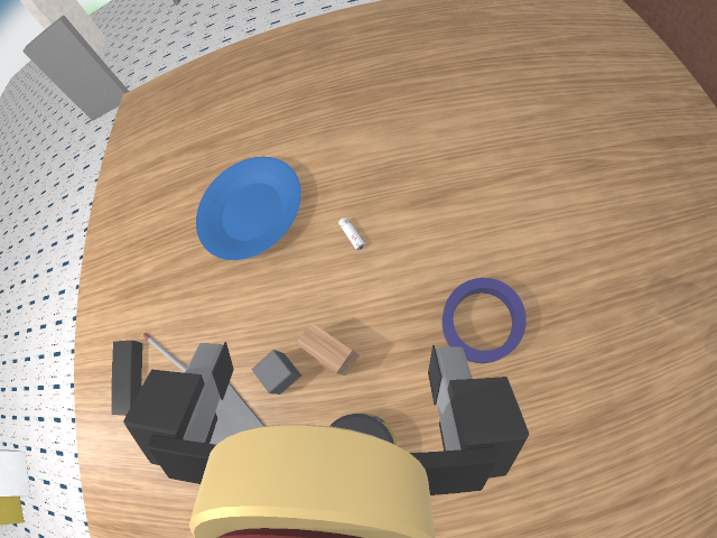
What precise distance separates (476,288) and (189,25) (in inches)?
106.40

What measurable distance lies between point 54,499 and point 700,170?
7.912 feet

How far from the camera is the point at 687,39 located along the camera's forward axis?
47.1cm

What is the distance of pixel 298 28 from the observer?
0.726 meters

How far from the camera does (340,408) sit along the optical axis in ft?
1.430

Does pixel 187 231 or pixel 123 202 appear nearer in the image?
pixel 187 231

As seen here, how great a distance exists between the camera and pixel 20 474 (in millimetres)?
1074

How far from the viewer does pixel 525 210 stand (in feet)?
1.568

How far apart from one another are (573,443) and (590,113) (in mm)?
518

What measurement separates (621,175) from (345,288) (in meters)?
0.459

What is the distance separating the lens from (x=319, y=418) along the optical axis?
436 mm

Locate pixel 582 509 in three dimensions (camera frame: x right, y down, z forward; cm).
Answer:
(27.4, 29.4, 33.1)

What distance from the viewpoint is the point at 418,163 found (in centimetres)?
53.5

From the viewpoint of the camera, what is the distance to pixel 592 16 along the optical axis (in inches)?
23.69

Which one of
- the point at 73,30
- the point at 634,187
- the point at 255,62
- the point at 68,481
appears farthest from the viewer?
the point at 73,30

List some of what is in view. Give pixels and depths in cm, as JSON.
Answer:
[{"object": "plate", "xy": [248, 207], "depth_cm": 56.0}, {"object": "pen", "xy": [165, 352], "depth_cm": 49.7}, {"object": "battery", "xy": [352, 233], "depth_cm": 49.8}, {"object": "block", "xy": [276, 372], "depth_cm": 42.7}]

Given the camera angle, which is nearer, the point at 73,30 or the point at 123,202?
the point at 123,202

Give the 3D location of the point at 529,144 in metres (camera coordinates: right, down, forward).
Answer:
(0.264, -0.193, 0.513)
